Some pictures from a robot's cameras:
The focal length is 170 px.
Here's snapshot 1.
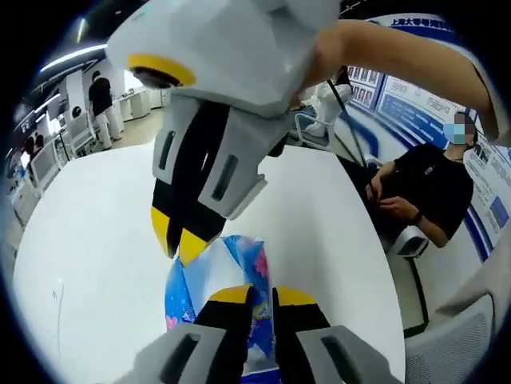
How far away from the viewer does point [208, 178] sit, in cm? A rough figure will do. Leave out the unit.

9

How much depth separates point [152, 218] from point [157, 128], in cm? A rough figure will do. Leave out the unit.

218

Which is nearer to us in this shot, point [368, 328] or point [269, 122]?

point [269, 122]

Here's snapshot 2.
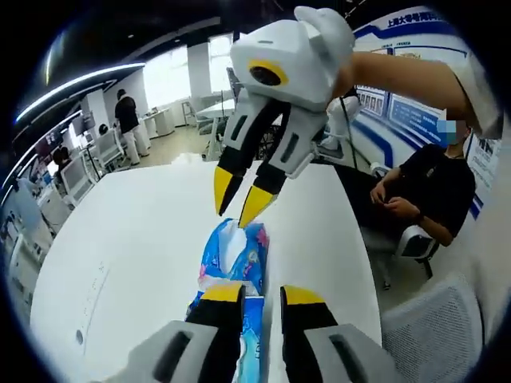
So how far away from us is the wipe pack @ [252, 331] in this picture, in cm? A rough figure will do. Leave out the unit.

17

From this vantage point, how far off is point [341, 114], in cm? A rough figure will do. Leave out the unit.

111

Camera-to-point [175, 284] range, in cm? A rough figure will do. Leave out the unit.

25

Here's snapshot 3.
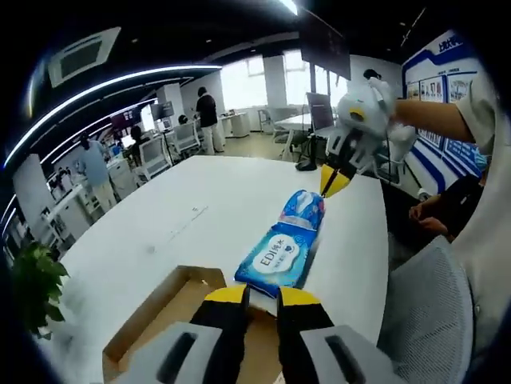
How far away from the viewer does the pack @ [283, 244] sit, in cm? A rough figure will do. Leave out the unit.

35

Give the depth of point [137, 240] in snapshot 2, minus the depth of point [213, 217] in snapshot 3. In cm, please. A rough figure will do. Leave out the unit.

-19

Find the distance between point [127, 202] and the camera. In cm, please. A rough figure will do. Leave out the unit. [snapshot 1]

25

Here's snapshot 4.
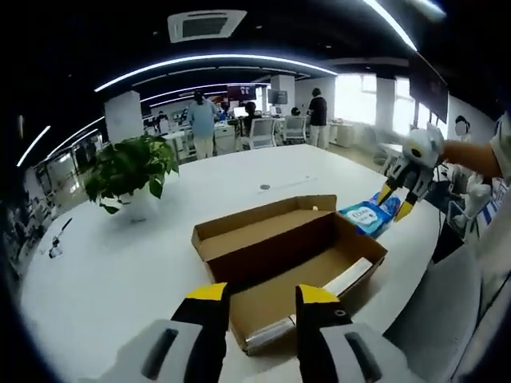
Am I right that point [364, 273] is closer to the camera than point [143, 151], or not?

Yes.

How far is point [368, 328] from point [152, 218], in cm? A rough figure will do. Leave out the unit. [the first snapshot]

27

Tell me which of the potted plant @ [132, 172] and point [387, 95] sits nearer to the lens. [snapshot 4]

potted plant @ [132, 172]

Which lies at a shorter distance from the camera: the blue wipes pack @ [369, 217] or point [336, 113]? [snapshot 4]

blue wipes pack @ [369, 217]

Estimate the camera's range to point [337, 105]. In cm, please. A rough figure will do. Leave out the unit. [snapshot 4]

416

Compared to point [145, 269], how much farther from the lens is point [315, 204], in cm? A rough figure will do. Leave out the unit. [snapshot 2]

13

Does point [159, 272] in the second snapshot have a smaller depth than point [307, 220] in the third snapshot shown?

Yes.

